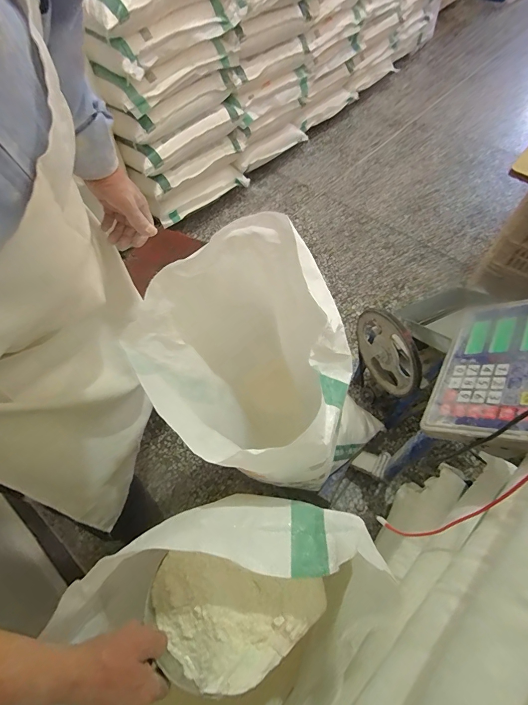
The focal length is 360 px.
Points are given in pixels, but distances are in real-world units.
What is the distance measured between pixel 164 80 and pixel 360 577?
4.501ft

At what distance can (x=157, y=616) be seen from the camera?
0.443 meters

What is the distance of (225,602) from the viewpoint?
1.373 ft

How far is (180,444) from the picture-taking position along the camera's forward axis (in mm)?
1121

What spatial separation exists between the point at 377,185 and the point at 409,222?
283 mm

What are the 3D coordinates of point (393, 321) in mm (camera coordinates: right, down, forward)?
(287, -69, 795)

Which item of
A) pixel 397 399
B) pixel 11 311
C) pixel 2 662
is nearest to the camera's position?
pixel 11 311

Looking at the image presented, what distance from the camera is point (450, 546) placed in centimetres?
42.8

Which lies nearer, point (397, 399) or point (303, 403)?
point (303, 403)

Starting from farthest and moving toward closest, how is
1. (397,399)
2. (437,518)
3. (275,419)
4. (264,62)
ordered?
(264,62) > (397,399) > (275,419) > (437,518)

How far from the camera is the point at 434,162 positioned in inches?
70.23

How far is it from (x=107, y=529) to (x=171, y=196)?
116.9 centimetres

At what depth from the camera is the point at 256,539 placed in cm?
39.8

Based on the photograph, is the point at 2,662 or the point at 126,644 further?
the point at 126,644

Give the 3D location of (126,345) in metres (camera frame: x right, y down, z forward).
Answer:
(-0.189, -0.010, 0.495)

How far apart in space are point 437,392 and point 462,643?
32.2cm

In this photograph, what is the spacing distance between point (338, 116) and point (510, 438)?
7.036 feet

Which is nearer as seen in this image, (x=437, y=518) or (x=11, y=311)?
(x=11, y=311)

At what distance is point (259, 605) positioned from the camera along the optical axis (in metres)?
0.417

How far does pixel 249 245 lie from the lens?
1.850ft

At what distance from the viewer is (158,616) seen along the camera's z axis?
17.42 inches

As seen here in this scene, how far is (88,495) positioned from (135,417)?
0.158 meters

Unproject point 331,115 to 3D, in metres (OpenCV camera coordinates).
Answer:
(0.369, -1.294, 1.960)
